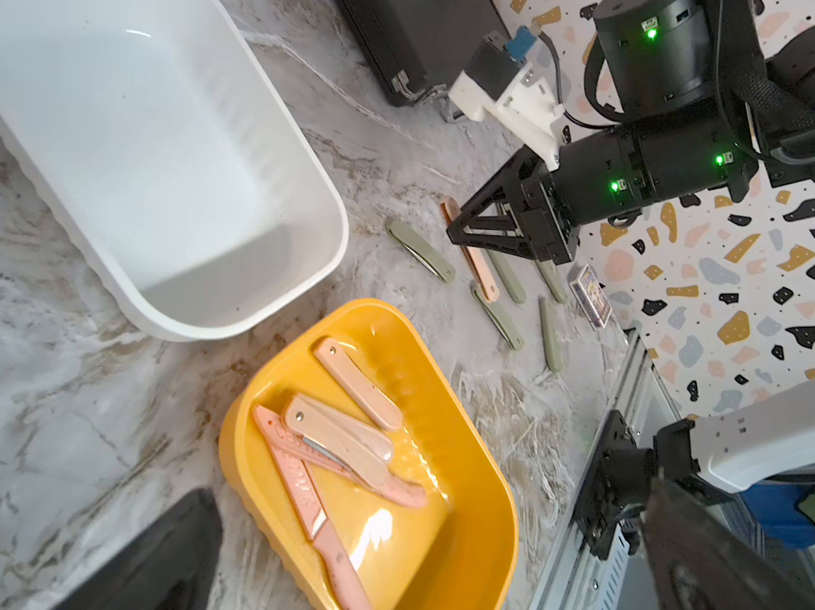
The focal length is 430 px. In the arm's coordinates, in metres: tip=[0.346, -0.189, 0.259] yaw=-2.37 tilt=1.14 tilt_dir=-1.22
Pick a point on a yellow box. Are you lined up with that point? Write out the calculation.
Yellow box: at (433, 558)
Where the gripper would land if lowered vertically: (157, 517)
Gap right in the picture ≈ 0.214 m
Gap up in the picture ≈ -0.027 m
Picture right, in the arm's axes = (cos(yaw), sin(yaw)) = (cos(-2.37), sin(-2.37)) = (-0.717, -0.697)
Picture up, in the arm's axes = (-sin(yaw), cos(yaw)) = (0.697, -0.717)
Move = gap right × picture right + gap up × picture up = 0.214 × (-0.717, -0.697) + (-0.027) × (0.697, -0.717) = (-0.172, -0.130) m
Target = tip + move = (0.346, -0.189) + (-0.172, -0.130) = (0.174, -0.319) m
Length of the move = √((-0.172)² + (-0.130)²) = 0.216 m
Lined up (within 0.02 m)? 0.216 ≥ 0.02, so no
